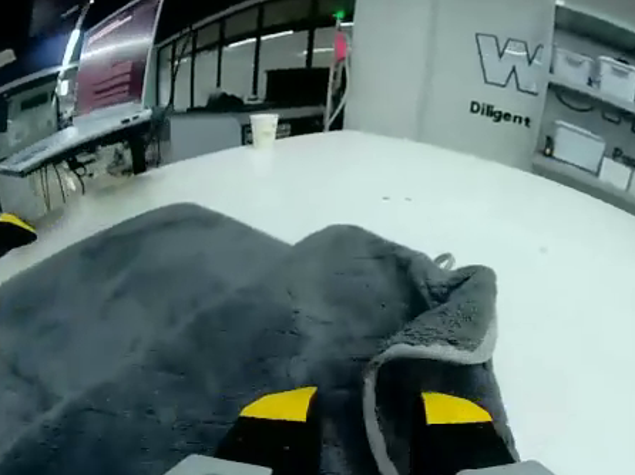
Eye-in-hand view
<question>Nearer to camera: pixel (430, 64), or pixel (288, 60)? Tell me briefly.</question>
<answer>Of pixel (430, 64) and pixel (288, 60), the lower depth value goes to pixel (430, 64).</answer>
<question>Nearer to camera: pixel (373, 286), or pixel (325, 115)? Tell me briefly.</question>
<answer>Of pixel (373, 286) and pixel (325, 115), the lower depth value goes to pixel (373, 286).</answer>
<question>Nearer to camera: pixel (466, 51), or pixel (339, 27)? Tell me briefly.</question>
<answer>Of pixel (466, 51) and pixel (339, 27), the lower depth value goes to pixel (466, 51).</answer>
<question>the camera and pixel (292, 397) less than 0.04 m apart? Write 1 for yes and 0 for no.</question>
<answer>0</answer>
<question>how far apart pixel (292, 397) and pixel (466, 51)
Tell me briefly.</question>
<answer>Straight-line distance, pixel (292, 397) to pixel (466, 51): 2.72 m.</answer>
